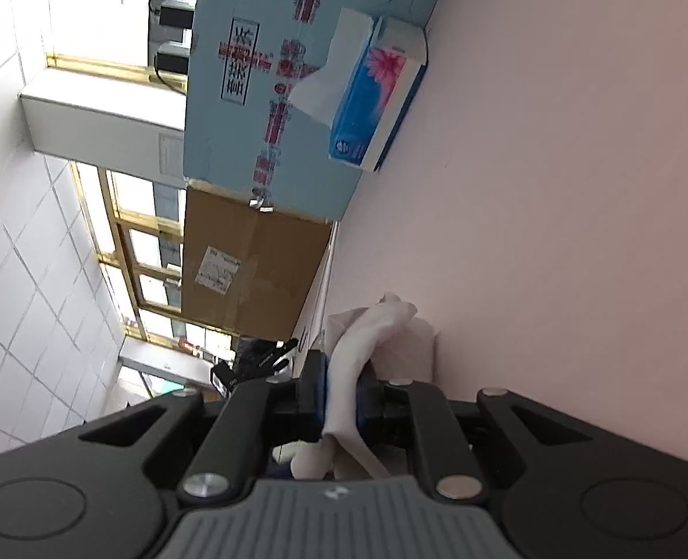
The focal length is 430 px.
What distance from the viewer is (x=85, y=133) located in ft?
7.231

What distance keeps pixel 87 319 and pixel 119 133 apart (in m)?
2.507

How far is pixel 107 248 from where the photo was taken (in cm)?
387.6

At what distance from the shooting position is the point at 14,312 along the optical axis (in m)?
2.505

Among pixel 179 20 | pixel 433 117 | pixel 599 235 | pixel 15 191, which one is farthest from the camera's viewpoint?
pixel 15 191

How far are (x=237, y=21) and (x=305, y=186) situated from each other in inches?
10.92

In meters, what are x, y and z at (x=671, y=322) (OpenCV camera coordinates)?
(0.075, 0.011, 0.078)

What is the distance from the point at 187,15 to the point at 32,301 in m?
3.179

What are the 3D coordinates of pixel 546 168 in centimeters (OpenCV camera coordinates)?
(7.8, -4.1, 14.9)

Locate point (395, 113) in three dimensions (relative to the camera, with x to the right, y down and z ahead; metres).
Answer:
(0.053, -0.170, 0.418)

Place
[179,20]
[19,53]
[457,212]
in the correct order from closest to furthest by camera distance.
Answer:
[457,212], [179,20], [19,53]

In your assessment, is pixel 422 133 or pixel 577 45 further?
pixel 422 133

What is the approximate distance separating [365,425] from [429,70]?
14.15 inches

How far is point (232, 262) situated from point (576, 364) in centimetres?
81.5

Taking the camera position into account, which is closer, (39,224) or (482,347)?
(482,347)

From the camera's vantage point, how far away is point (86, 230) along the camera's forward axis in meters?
3.495

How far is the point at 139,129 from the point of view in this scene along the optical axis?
217.9cm

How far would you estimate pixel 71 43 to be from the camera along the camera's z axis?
7.498 ft

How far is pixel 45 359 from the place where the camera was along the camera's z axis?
309.4 cm

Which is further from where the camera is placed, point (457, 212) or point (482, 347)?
point (457, 212)

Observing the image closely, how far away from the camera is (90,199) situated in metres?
3.333

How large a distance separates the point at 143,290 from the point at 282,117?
452.5 centimetres

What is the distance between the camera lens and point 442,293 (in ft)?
0.731
